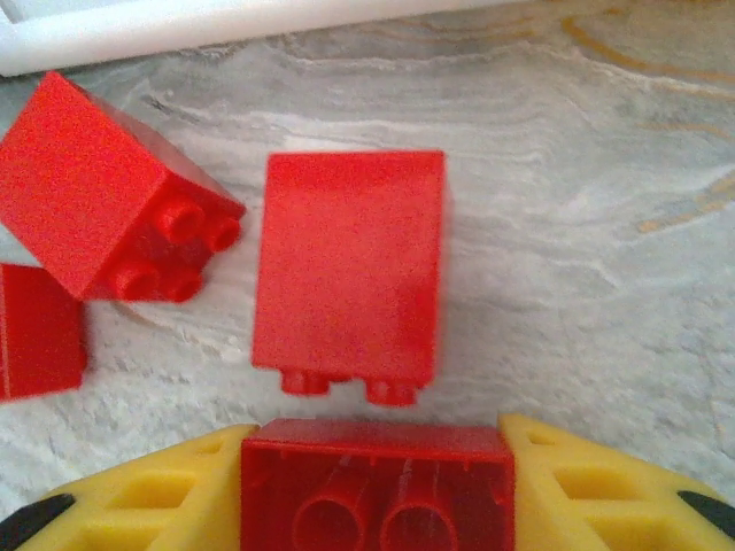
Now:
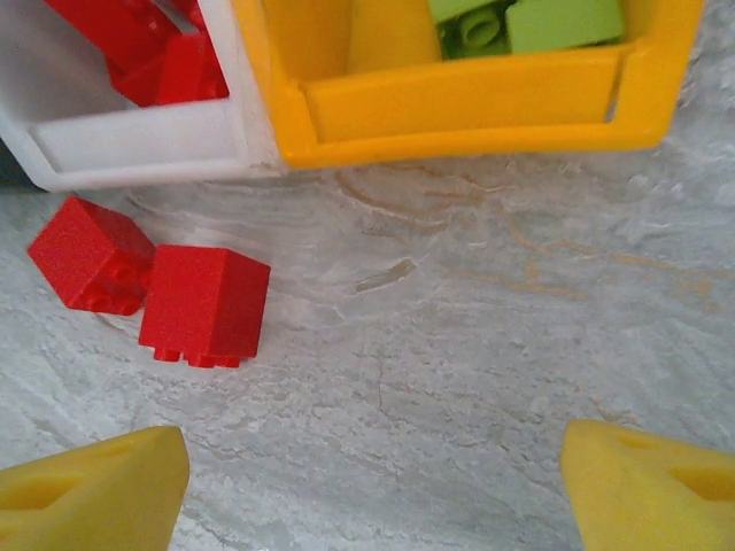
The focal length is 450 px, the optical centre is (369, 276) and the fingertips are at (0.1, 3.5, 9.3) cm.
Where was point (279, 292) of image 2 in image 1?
[475, 244]
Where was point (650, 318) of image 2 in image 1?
out of view
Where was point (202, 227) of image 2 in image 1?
[302, 138]
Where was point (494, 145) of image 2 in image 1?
out of view
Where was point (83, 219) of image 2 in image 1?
[81, 113]
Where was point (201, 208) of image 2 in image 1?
[293, 104]
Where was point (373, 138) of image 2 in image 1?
out of view
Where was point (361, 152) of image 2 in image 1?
out of view
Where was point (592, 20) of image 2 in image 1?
out of view
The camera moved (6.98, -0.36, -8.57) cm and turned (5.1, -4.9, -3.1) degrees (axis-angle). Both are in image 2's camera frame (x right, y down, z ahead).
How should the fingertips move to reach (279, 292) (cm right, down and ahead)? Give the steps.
In image 1: (475, 244)
Lens distortion: small
Without the rotation = (475, 244) rotated by (-5.1, 4.9, 3.1) degrees = (517, 291)
Parallax in x = 517 - 279 = 238 px
Pixels from centre = 517 - 369 = 148 px
Depth = (focal length · move right - pixels from centre · move ahead) / parallax = (450 · 6.98 - 148 · (-8.57)) / 238 = (3141 - (-1268.36)) / 238 = 4409.36 / 238 = 18.5 cm
Right of the camera = (x - centre x) · depth / focal length = (279 - 369) · 18.5 / 450 = -3.7 cm
Down from the camera = (y - centre y) · depth / focal length = (292 - 276) · 18.5 / 450 = 0.7 cm
Offset = (right, down, depth) - fingertips = (-3.7, 0.7, 18.5) - (0.1, 3.5, 9.3) = (-3.8, -2.8, 9.2) cm
Between the fingers? no
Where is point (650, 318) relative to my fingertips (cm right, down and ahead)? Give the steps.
In image 1: out of view, so can't triangulate
Depth ≈ 14.3 cm
Right of the camera ≈ 9.1 cm
Down from the camera ≈ 1.4 cm
Offset = (right, down, depth) - fingertips = (9.1, 1.4, 14.3) - (0.1, 3.5, 9.3) = (9.0, -2.1, 5.0) cm
Between the fingers? no
